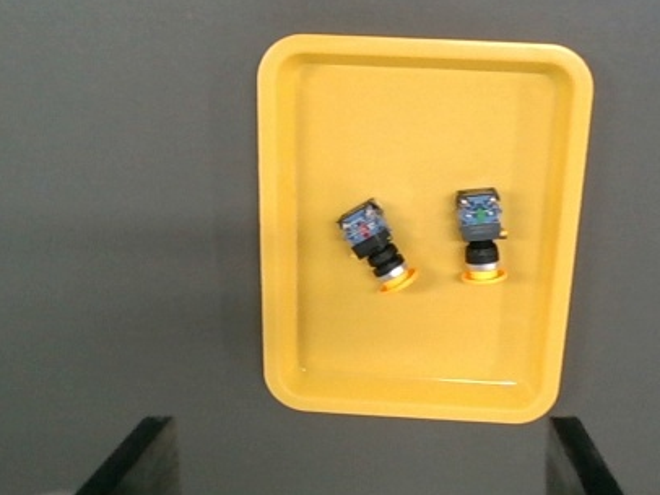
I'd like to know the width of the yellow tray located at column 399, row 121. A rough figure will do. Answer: 10 inches
